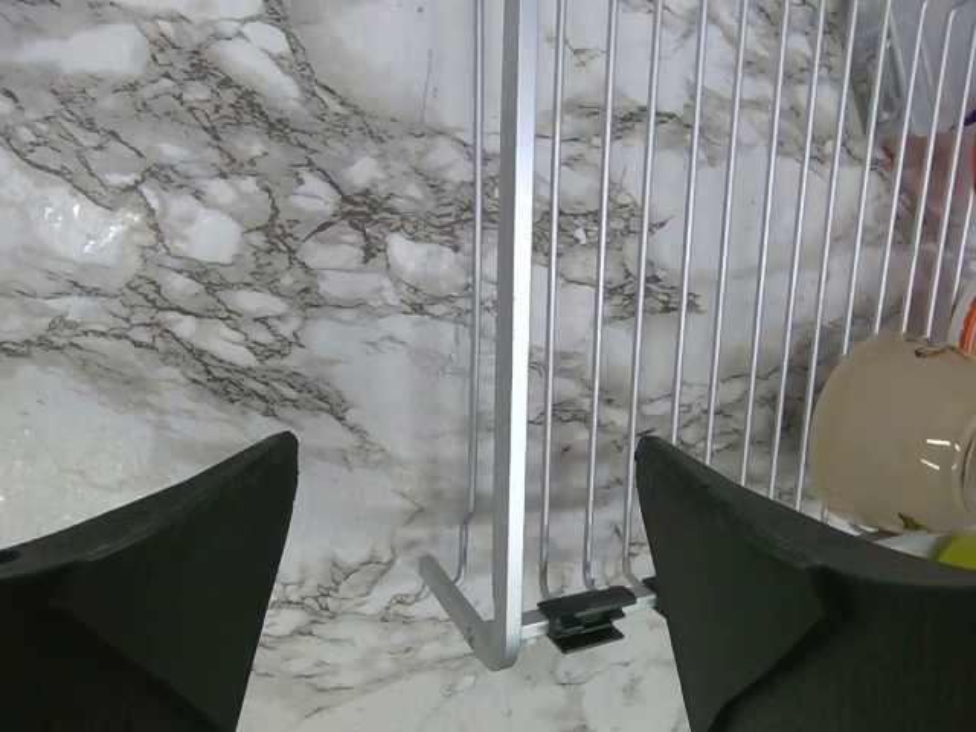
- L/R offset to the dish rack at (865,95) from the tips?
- 236 millimetres right
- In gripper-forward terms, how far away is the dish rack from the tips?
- 282 millimetres
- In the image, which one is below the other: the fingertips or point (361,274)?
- the fingertips
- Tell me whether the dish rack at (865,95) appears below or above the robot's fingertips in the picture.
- above
